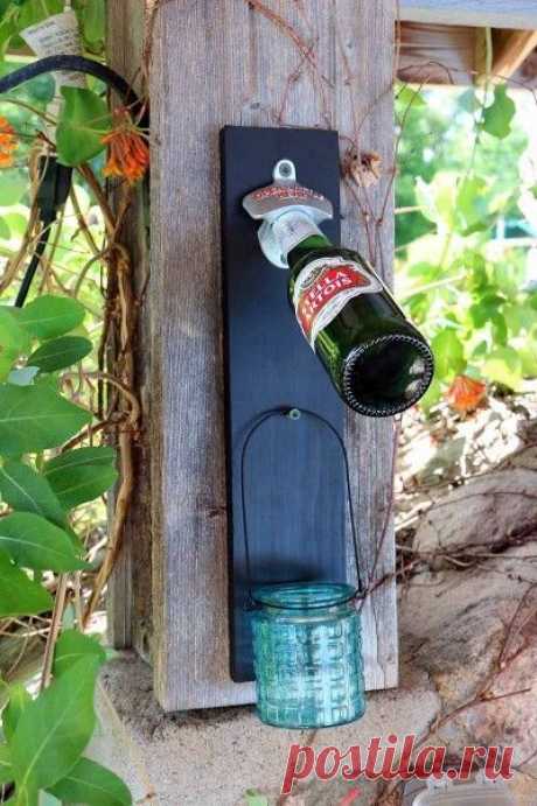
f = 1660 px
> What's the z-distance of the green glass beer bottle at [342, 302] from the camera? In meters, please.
about 1.090 m
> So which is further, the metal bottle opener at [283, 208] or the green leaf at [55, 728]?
the metal bottle opener
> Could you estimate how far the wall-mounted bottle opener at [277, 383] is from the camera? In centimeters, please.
about 122.9 cm
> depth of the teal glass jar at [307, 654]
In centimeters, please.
about 114.8 cm
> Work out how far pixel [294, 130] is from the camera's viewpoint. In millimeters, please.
about 1243 mm
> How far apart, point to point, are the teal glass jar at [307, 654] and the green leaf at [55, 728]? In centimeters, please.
about 19.9 cm
